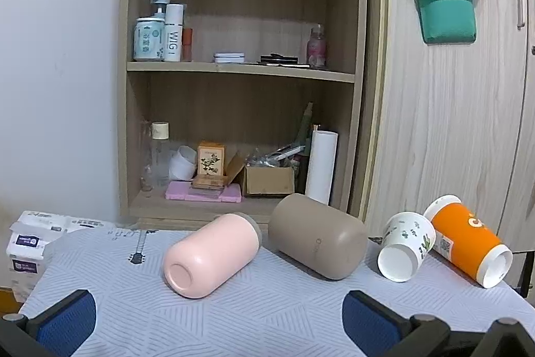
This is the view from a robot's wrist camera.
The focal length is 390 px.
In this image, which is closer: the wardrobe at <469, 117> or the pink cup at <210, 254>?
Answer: The pink cup is closest.
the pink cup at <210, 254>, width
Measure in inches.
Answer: Maybe 2.4 inches.
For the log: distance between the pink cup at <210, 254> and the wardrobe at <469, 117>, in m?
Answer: Just about 0.651 metres.
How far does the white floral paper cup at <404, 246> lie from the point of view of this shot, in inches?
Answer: Around 16.1 inches.
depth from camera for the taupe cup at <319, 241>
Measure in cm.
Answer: Around 40.9 centimetres.
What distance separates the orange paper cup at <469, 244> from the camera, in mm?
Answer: Approximately 423 millimetres.
